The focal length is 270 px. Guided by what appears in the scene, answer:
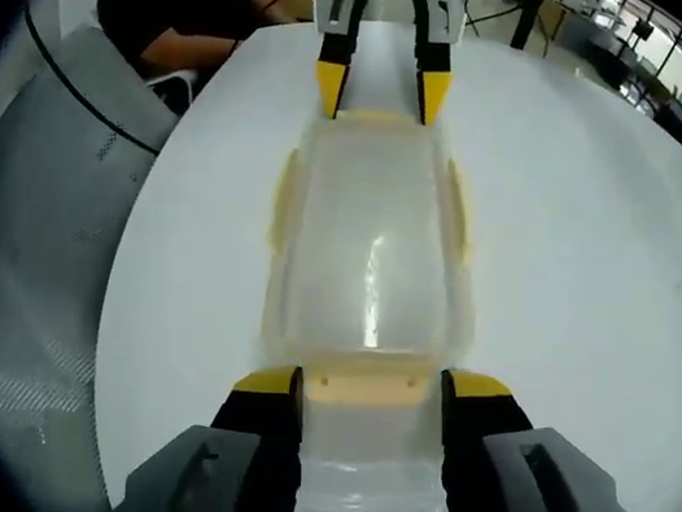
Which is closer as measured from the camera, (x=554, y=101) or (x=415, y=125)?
(x=415, y=125)

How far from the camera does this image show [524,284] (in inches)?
5.66

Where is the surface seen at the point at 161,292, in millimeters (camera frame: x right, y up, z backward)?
(-121, -24, -155)

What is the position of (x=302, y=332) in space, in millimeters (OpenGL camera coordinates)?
(-21, -40, -140)

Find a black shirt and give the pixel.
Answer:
(189,8)

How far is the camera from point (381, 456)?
4.40 inches

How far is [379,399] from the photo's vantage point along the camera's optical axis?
12.1 centimetres

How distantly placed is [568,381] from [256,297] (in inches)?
7.92

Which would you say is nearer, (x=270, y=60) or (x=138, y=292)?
(x=138, y=292)

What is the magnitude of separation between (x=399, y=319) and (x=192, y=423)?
0.14 metres

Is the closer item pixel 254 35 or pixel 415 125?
pixel 415 125

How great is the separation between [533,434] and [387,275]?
0.366ft

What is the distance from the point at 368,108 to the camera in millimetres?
212

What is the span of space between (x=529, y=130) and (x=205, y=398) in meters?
0.34

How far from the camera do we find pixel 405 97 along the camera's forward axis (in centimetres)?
21.9

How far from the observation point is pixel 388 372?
12.5cm

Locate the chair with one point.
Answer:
[33,233]

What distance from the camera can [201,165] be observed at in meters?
0.20

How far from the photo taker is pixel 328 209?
0.556 feet
